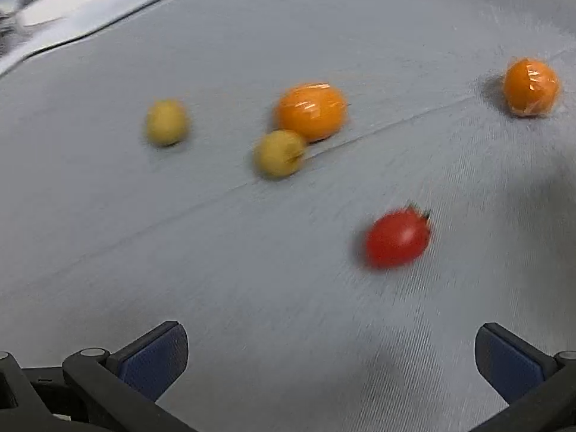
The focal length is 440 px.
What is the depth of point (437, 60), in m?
0.281
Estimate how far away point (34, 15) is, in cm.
32.7
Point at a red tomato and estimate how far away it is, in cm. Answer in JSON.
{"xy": [398, 236], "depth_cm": 20.6}
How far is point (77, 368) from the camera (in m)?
0.082
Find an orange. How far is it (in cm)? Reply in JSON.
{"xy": [309, 110], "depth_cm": 23.7}
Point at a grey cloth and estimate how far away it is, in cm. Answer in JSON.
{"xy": [34, 231], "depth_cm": 23.2}
